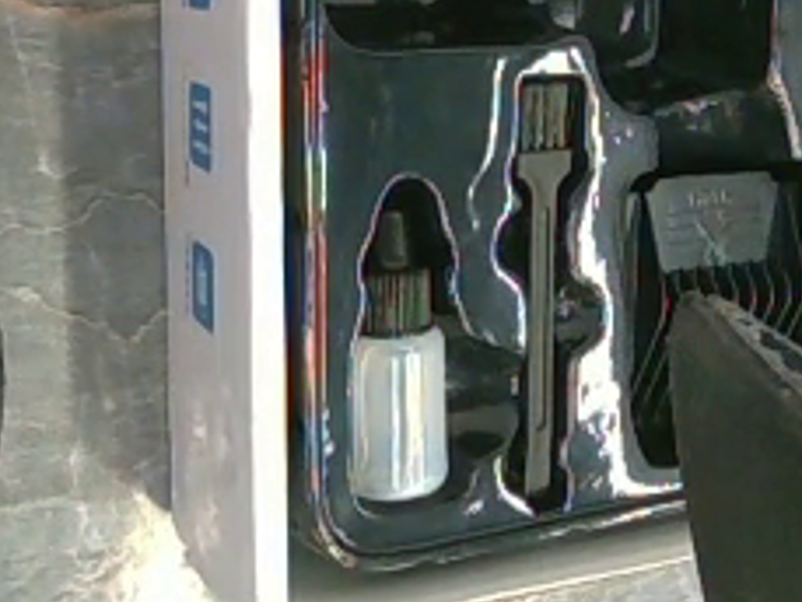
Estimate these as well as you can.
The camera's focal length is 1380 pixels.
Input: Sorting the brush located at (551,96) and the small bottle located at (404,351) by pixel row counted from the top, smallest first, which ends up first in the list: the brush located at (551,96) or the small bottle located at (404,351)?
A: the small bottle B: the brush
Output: B
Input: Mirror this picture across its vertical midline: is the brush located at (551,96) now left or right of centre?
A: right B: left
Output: B
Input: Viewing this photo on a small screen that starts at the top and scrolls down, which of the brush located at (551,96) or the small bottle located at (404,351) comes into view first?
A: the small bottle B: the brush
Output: B
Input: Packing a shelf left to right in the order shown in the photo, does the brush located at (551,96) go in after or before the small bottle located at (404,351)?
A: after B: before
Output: A
